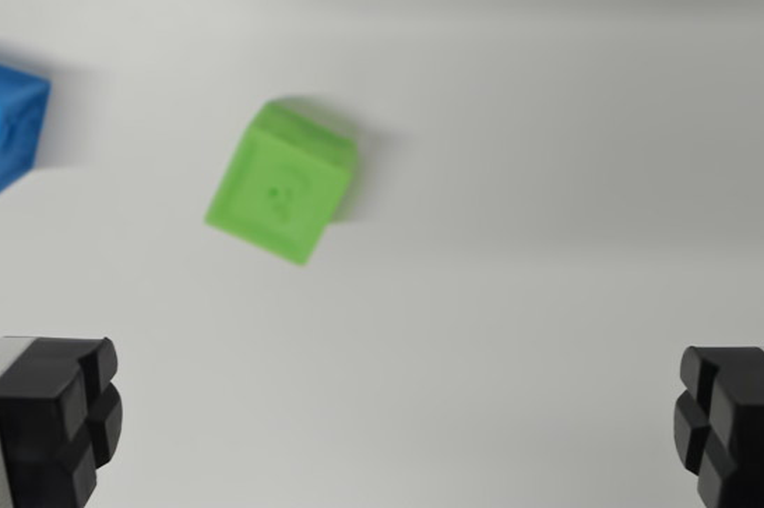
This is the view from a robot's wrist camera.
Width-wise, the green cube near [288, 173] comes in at 53 millimeters.
